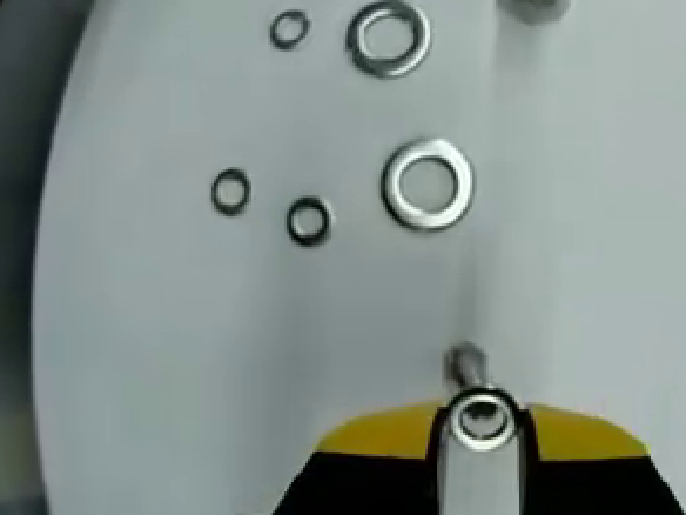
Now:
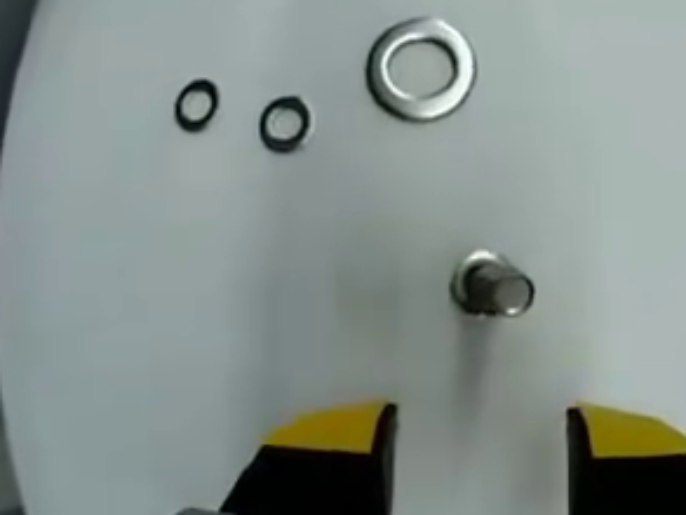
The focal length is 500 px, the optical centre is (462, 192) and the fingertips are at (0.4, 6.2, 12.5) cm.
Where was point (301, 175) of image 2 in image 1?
[320, 268]
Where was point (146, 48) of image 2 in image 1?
[182, 128]
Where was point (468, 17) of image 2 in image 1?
[475, 135]
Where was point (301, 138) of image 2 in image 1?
[322, 236]
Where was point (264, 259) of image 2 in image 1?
[285, 333]
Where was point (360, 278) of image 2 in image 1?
[364, 357]
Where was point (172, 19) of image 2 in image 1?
[206, 104]
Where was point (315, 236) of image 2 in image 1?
[330, 319]
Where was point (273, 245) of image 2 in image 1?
[294, 322]
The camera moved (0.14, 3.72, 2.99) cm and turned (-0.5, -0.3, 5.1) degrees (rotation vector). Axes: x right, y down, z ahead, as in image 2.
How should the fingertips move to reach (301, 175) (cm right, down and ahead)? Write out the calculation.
In image 1: (320, 268)
Lens distortion: small
Without the rotation = (320, 268) rotated by (0.5, 0.3, -5.1) degrees = (330, 276)
Parallax in y = 276 - 175 = 101 px
Pixels from centre = 276 - 192 = 84 px
Depth = (focal length * move down - pixels from centre * move ahead) / parallax = (500 * 3.72 - 84 * 2.99) / 101 = (1860 - 251.16) / 101 = 1608.84 / 101 = 15.9 cm
Right of the camera ~ -5.3 cm
Down from the camera ~ -0.6 cm
Offset = (right, down, depth) - fingertips = (-5.3, -0.6, 15.9) - (0.4, 6.2, 12.5) = (-5.7, -6.8, 3.4) cm
Would the fingertips close on that exact spot? no
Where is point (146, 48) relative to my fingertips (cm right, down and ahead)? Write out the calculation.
In image 1: (182, 128)
Lens distortion: too large to triangulate
Estimated depth ~ 15.9 cm
Right of the camera ~ -12.2 cm
Down from the camera ~ -5.6 cm
Offset = (right, down, depth) - fingertips = (-12.2, -5.6, 15.9) - (0.4, 6.2, 12.5) = (-12.6, -11.8, 3.4) cm
Would the fingertips close on that exact spot? no
